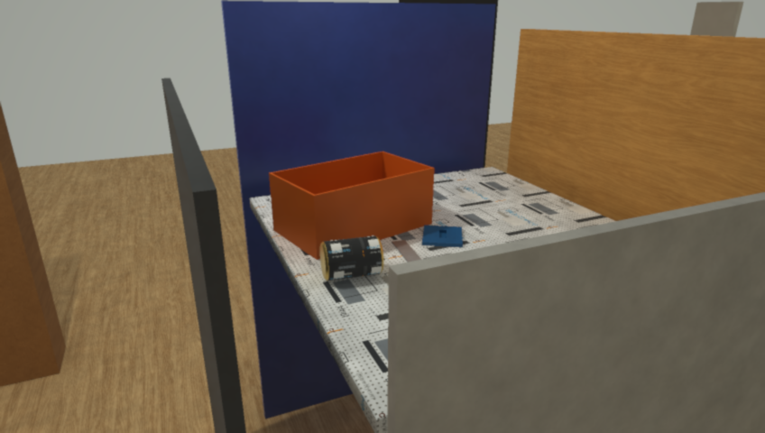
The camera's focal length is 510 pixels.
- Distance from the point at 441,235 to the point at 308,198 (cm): 33
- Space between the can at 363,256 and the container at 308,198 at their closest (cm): 5
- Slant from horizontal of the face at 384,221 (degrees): 90
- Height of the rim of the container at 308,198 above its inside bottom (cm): 13
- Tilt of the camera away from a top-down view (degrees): 68
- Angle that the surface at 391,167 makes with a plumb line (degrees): 0
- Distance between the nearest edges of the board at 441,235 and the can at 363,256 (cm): 14
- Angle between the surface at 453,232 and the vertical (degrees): 90
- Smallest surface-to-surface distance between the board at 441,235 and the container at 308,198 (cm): 1
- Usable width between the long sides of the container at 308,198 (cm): 18
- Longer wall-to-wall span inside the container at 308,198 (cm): 31
